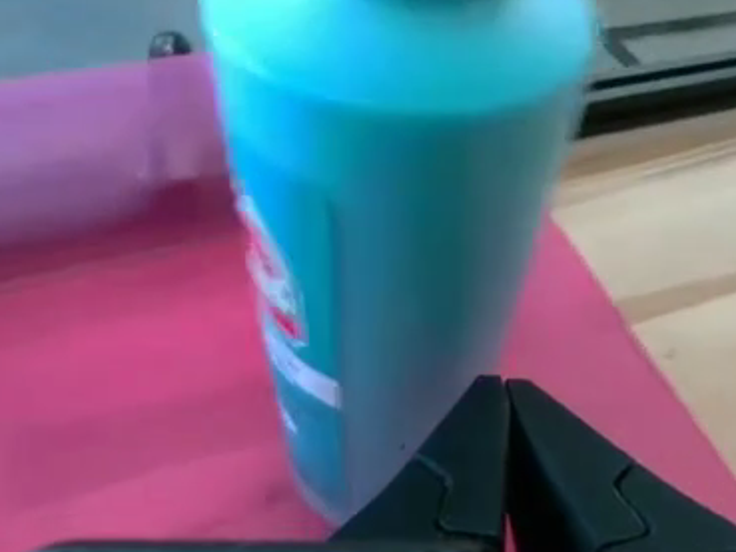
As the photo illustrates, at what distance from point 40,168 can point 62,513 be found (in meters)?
0.099

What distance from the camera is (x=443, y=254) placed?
0.288 feet

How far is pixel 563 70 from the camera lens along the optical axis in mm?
76

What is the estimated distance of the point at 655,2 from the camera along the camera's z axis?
7.066 ft

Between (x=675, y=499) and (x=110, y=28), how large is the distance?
6.913 ft

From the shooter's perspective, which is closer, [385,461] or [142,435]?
[385,461]

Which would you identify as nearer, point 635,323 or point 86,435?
point 86,435

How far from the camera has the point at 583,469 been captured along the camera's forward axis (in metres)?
0.069

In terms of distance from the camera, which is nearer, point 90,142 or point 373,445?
point 373,445

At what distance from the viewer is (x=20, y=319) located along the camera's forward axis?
21.3 centimetres

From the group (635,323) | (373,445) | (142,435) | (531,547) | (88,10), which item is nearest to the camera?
(531,547)

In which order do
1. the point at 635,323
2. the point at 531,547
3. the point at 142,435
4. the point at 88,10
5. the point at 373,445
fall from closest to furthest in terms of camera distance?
1. the point at 531,547
2. the point at 373,445
3. the point at 142,435
4. the point at 635,323
5. the point at 88,10

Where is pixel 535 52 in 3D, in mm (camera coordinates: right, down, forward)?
(20, -26, 76)

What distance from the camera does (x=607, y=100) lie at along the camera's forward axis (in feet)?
0.898

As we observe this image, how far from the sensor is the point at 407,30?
2.93 inches

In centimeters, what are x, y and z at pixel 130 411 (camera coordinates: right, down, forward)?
(-6.8, 3.9, 19.3)

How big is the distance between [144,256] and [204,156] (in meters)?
0.042

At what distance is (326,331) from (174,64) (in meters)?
0.124

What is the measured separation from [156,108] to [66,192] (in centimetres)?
4.0

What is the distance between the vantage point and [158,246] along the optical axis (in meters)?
0.232

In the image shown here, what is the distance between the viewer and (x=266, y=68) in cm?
7.3

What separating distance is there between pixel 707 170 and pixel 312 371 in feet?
0.761

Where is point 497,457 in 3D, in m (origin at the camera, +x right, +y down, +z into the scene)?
(0.015, 0.021, 0.074)
